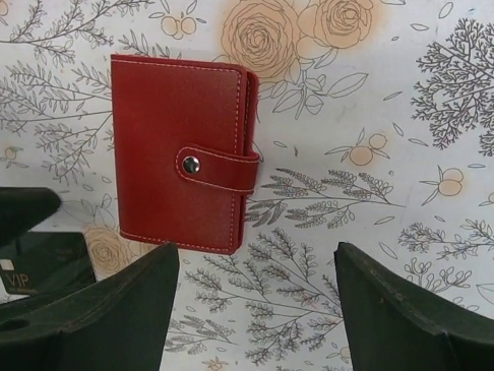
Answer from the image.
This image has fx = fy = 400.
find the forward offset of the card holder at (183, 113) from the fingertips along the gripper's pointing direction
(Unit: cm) 8.5
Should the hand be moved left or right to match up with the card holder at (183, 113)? left
